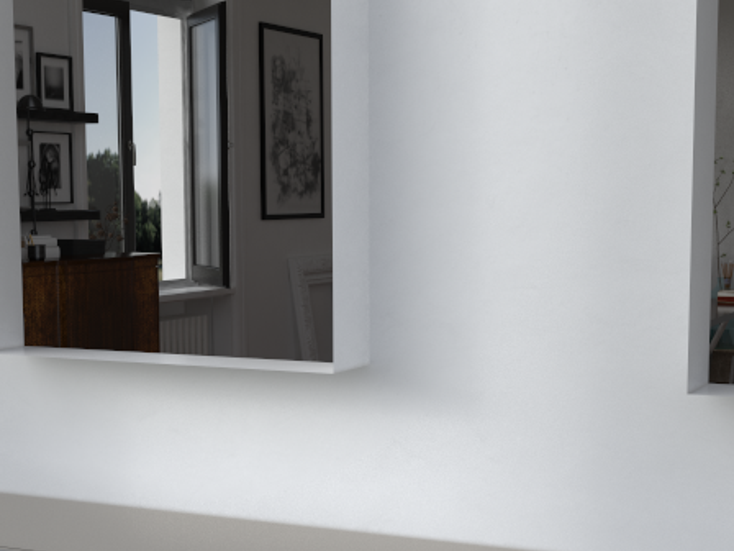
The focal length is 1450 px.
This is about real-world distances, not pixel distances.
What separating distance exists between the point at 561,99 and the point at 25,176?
359 centimetres

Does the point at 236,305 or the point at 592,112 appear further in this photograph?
the point at 236,305

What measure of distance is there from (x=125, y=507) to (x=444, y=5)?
2427 millimetres

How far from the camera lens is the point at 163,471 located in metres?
5.91

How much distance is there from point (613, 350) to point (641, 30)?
3.57 ft

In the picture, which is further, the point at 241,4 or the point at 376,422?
the point at 241,4

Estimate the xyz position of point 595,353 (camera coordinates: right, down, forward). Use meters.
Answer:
(0.80, 0.27, 5.08)

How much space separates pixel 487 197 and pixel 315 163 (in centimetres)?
549

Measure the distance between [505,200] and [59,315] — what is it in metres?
2.69

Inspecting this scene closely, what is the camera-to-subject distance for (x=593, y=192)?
505cm

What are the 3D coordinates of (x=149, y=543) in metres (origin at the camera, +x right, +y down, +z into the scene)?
(-0.90, 1.11, 5.96)

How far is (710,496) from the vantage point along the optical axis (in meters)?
4.92

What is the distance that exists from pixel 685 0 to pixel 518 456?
66.1 inches

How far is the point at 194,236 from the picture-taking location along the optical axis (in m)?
9.62

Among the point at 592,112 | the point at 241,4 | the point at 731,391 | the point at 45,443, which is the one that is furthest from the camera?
the point at 241,4

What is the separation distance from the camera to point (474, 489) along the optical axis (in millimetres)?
5306

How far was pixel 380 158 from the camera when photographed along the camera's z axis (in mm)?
5405

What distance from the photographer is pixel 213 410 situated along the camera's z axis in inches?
228

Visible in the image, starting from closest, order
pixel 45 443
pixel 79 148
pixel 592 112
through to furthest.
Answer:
1. pixel 592 112
2. pixel 45 443
3. pixel 79 148

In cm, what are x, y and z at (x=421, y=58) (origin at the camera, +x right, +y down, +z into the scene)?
(20, -78, 531)

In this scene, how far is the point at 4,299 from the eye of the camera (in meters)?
6.06

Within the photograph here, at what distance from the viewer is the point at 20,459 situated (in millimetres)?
6228

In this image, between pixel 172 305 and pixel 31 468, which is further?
pixel 172 305
